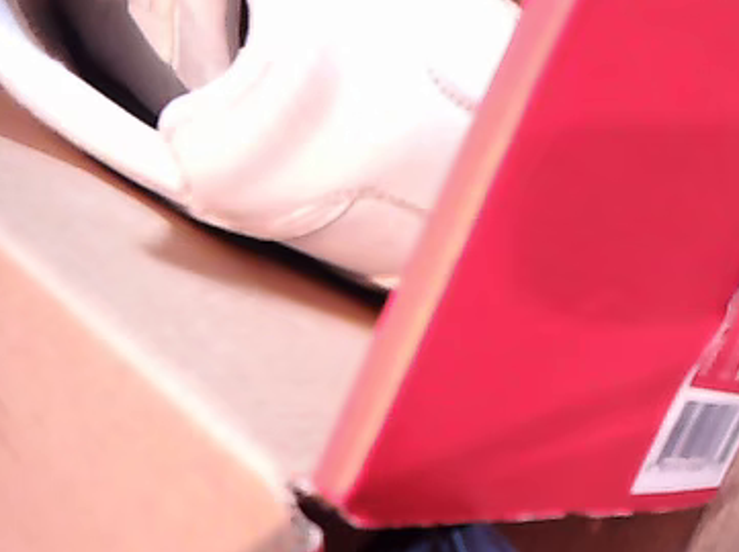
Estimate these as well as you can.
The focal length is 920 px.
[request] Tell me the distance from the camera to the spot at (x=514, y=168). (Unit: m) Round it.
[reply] roughly 0.09 meters
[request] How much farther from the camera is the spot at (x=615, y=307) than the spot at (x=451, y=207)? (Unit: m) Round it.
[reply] roughly 0.02 meters
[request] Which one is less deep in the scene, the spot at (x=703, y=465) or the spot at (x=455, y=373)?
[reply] the spot at (x=455, y=373)
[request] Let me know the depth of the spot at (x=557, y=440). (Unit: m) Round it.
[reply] roughly 0.12 meters
